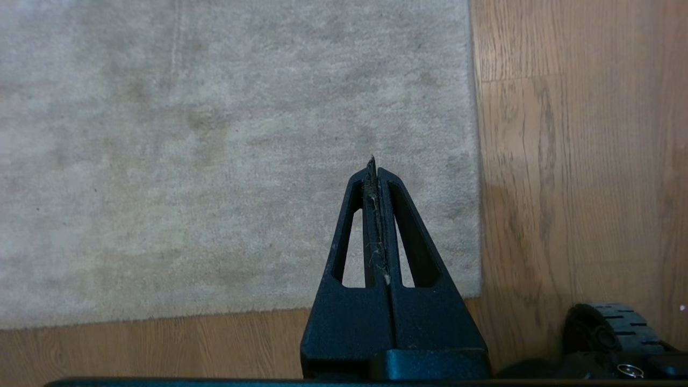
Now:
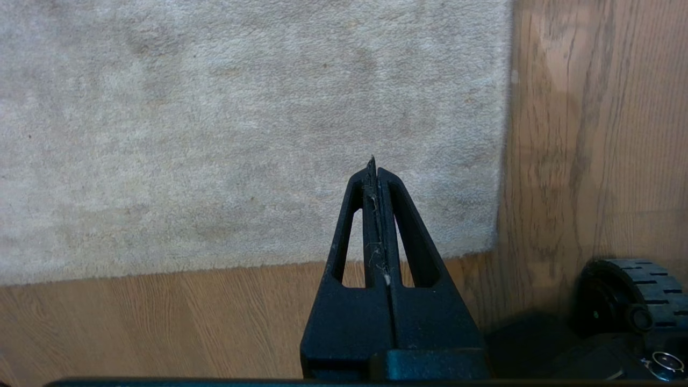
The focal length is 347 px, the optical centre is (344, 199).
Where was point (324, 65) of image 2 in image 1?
[336, 138]
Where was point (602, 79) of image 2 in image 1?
[551, 151]
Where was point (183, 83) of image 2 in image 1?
[225, 149]
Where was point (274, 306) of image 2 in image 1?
[281, 352]
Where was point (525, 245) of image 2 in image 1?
[509, 292]
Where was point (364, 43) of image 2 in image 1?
[366, 122]
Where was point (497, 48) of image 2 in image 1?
[467, 127]
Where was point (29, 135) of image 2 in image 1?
[95, 189]
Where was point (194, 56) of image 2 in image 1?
[237, 130]
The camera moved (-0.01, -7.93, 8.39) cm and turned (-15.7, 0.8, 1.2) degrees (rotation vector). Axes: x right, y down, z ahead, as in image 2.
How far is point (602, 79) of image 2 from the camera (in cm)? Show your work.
In image 1: (551, 151)
Lens distortion: small
Without the rotation = (551, 151) rotated by (15.7, -0.8, -1.2) degrees = (559, 44)
Shift in x = 559 - 602 = -43 px
Pixels from centre = 559 - 344 = 215 px
Depth = (focal length · move right - pixels from centre · move ahead) / shift = (347 · (-0.01) - 215 · 8.39) / (-43) = (-3.47 - 1803.85) / (-43) = -1807.32 / (-43) = 42.0 cm
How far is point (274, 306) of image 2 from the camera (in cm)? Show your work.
In image 1: (281, 352)
Lens distortion: small
Without the rotation = (281, 352) rotated by (15.7, -0.8, -1.2) degrees = (283, 250)
Shift in y = 250 - 306 = -56 px
Pixels from centre = 250 - 199 = 51 px
Depth = (focal length · move down - pixels from centre · move ahead) / shift = (347 · (-7.93) - 51 · 8.39) / (-56) = (-2751.71 - 427.89) / (-56) = -3179.6 / (-56) = 56.8 cm
